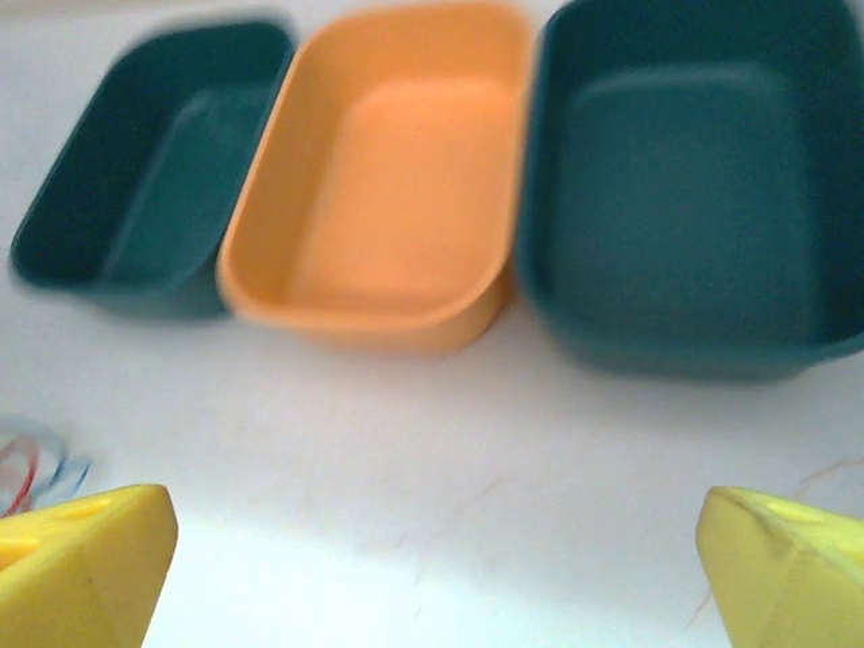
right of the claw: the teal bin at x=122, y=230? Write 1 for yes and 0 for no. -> 0
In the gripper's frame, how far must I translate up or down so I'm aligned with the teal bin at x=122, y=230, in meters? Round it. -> 0.05m down
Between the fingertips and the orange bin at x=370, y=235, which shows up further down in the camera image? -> The fingertips
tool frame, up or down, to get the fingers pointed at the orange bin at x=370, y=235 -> Down
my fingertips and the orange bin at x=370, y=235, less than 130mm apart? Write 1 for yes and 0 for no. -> 0
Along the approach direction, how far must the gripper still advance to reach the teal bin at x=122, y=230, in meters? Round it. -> Approximately 0.33m
